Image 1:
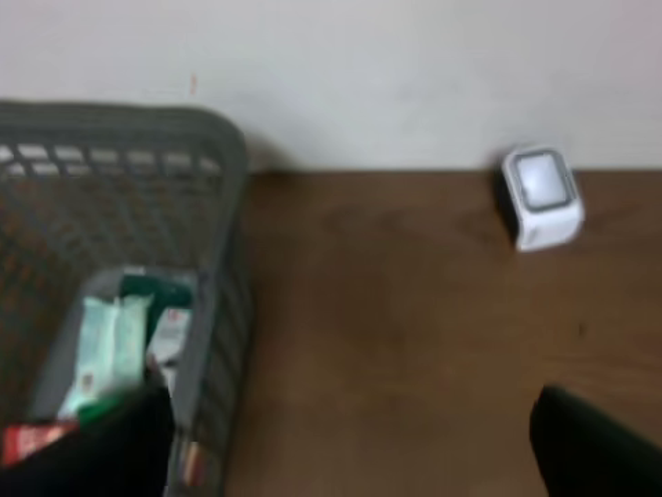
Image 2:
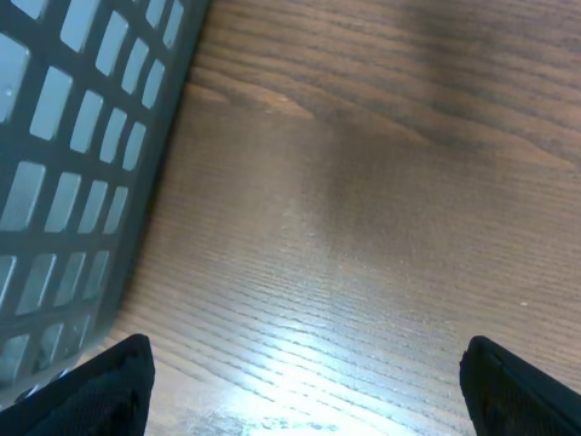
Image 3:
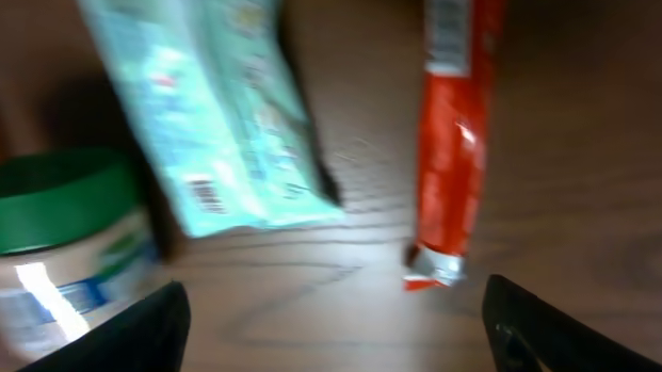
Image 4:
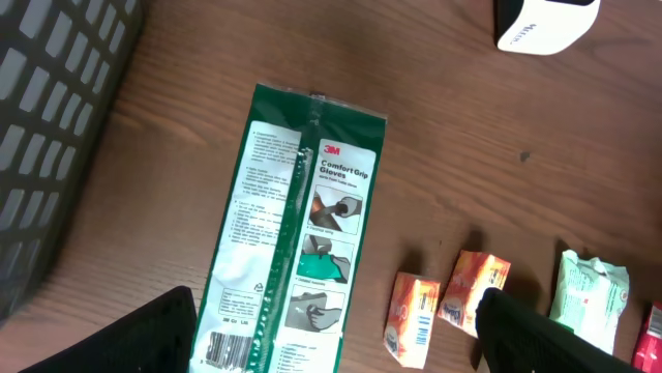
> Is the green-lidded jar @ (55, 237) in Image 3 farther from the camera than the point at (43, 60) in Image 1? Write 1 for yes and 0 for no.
0
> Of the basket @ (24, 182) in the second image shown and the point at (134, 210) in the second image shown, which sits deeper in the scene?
the point at (134, 210) in the second image shown
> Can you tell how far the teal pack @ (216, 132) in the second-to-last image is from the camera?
145 mm
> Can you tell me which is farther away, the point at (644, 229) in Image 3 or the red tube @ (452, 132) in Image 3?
the point at (644, 229) in Image 3
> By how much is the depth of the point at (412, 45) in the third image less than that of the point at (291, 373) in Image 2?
98 mm
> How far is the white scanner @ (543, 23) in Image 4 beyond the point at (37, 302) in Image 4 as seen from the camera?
66 mm
